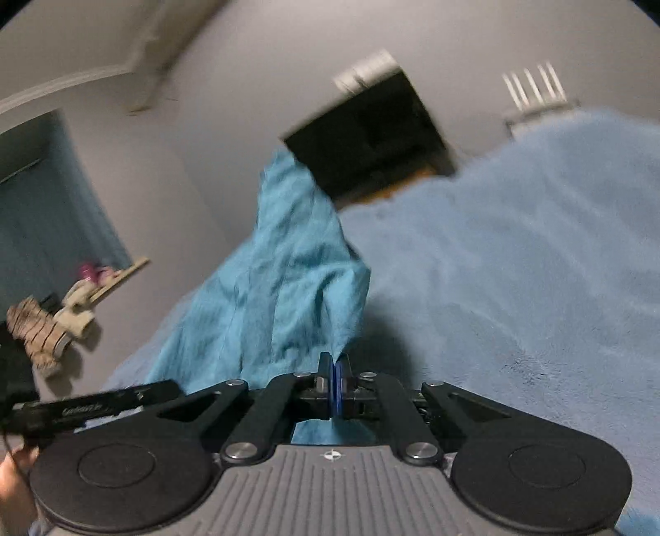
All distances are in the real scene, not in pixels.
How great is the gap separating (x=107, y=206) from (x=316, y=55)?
69.86 inches

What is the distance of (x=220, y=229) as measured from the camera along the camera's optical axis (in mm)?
2451

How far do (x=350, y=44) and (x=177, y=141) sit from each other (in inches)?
65.22

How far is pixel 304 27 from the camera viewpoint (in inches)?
53.06

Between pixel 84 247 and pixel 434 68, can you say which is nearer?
pixel 434 68

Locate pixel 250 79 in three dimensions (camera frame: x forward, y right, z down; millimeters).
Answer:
(1665, -558, -1369)

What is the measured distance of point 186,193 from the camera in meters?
2.279

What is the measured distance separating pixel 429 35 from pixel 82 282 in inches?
101.71

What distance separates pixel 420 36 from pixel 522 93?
0.596 metres

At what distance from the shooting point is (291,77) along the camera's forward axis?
1.565m

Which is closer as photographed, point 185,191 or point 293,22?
point 293,22

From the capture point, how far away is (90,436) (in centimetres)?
4.8

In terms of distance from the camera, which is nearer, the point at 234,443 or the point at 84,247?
the point at 234,443

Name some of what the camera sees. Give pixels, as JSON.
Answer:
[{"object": "striped soft toy", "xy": [35, 334]}]

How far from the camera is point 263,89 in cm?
167.5

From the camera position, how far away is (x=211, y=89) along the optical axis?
1.801 meters

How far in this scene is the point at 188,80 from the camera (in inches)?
71.71

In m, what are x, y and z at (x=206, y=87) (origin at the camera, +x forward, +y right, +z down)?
(1.807, -0.956, -1.480)
